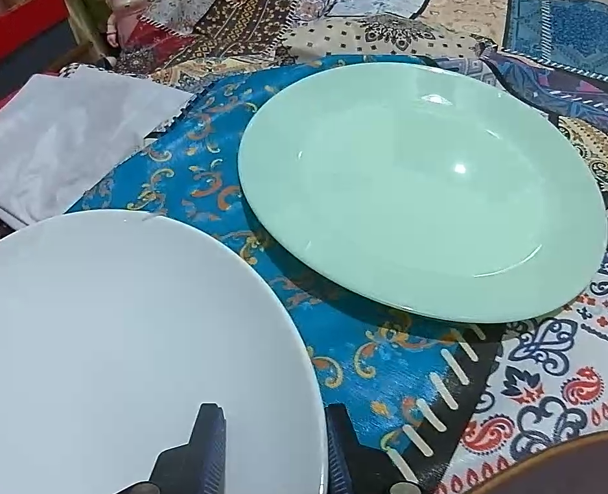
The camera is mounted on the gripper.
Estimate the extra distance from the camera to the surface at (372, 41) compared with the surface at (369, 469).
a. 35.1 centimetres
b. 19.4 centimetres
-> a
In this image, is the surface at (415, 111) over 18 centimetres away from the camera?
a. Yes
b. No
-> a
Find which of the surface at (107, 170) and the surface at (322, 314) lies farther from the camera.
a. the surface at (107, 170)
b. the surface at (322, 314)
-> a
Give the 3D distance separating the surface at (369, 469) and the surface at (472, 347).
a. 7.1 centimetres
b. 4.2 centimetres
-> a
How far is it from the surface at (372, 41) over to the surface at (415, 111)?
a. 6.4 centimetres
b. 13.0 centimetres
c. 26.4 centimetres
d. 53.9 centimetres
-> c
